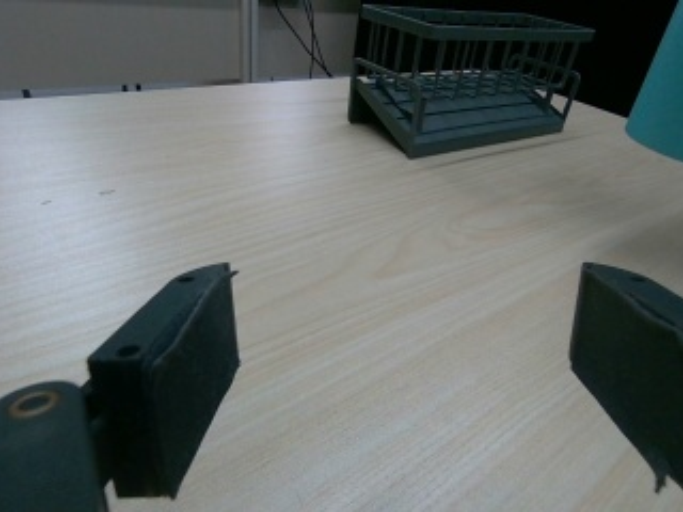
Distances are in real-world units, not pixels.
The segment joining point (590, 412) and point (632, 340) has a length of 0.155 metres.
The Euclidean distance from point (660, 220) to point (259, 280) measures 0.356 metres.
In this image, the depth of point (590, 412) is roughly 0.204 metres.
